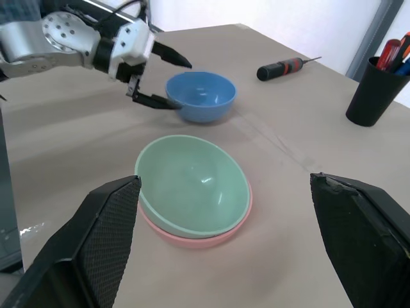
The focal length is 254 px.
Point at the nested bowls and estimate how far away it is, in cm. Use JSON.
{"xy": [192, 183], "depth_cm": 34.5}
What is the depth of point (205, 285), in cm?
26.7
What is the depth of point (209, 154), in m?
0.342
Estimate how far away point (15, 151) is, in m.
0.374
